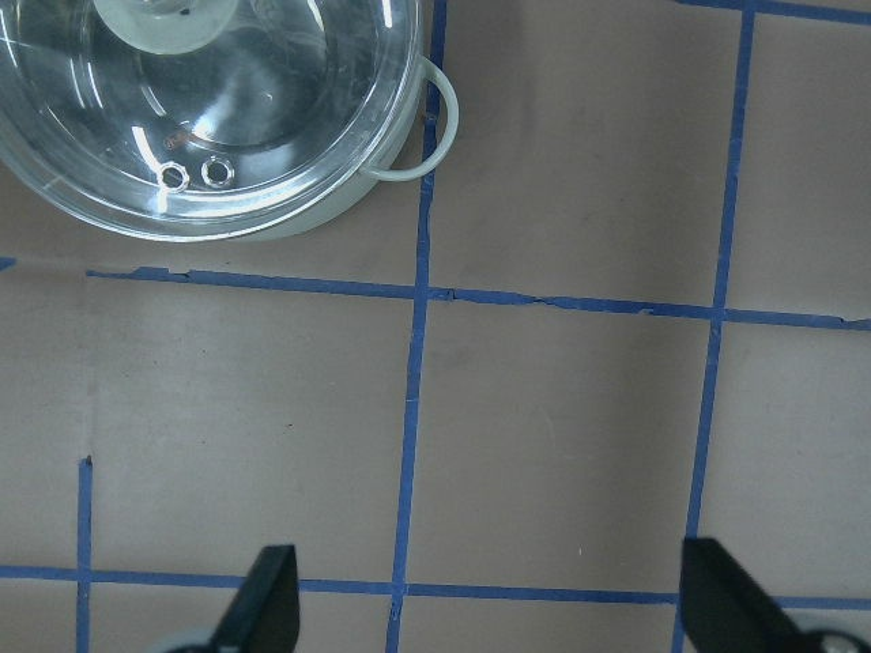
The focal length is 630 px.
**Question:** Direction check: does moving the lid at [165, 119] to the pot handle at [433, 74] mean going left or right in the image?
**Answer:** right

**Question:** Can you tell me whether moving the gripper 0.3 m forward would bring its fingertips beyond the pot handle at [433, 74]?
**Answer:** yes

